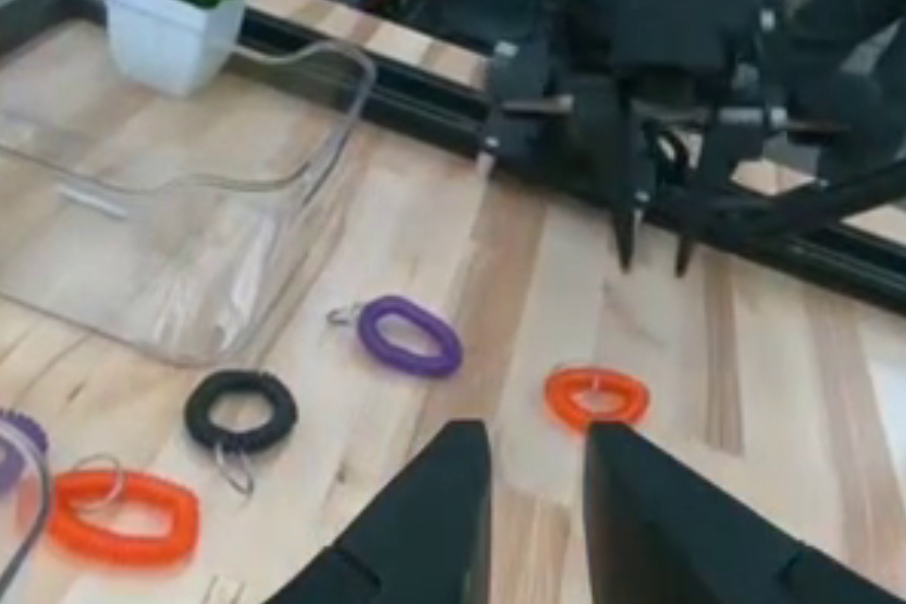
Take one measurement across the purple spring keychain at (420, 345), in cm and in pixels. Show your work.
True span ≈ 5.9 cm
Edges: (359, 309), (456, 367)
Apparent span = sqrt((456 - 359)^2 + (367 - 309)^2) = 113 px
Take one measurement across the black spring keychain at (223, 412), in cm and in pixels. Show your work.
True span ≈ 4.5 cm
Edges: (192, 392), (274, 445)
Apparent span = sqrt((274 - 192)^2 + (445 - 392)^2) = 98 px
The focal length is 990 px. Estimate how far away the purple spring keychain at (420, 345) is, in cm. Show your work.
Distance from the camera = focal length * true span / apparent span = 990 * 5.9 / 113 = 51.7 cm
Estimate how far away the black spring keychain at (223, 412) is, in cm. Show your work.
Distance from the camera = focal length * true span / apparent span = 990 * 4.5 / 98 = 45.5 cm
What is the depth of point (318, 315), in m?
0.520
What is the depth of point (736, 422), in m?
0.550
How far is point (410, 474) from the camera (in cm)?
9.0
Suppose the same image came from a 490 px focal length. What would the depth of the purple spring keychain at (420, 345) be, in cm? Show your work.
Distance from the camera = focal length * true span / apparent span = 490 * 5.9 / 113 = 25.6 cm
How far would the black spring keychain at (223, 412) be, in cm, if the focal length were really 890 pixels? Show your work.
Distance from the camera = focal length * true span / apparent span = 890 * 4.5 / 98 = 40.9 cm
